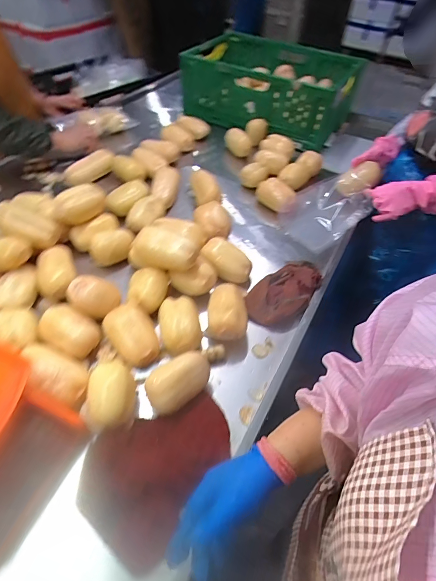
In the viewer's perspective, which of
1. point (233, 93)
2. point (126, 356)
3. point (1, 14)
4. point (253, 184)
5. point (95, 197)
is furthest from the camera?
point (1, 14)

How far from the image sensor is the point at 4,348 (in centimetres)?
52.4

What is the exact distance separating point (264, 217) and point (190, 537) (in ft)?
2.550

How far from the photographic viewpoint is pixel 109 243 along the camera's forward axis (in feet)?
2.533

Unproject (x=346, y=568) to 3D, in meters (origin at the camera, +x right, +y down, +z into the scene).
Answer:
(0.094, 0.203, 0.246)

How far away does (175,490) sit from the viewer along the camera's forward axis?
47.7 cm

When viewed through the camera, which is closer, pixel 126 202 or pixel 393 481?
pixel 393 481

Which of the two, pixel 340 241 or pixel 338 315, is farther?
pixel 338 315

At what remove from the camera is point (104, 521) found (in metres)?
0.447

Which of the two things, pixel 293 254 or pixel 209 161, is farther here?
pixel 209 161

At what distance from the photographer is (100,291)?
65.7cm

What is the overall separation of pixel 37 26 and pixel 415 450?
2680 millimetres

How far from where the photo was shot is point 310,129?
109.7 centimetres

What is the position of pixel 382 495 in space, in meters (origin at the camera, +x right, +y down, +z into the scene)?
(0.121, 0.150, 0.247)

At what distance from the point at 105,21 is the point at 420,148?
7.177 ft

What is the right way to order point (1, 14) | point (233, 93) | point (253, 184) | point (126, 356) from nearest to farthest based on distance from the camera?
point (126, 356) < point (253, 184) < point (233, 93) < point (1, 14)

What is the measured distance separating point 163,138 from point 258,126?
33.7 cm

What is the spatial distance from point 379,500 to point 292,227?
2.496 ft

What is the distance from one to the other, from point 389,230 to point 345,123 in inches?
21.00

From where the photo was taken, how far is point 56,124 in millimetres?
1101

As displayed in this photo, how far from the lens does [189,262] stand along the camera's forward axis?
71.4 centimetres

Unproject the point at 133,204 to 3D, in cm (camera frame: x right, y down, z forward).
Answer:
(-22.5, -23.0, 89.8)

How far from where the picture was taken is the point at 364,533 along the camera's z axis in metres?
0.245
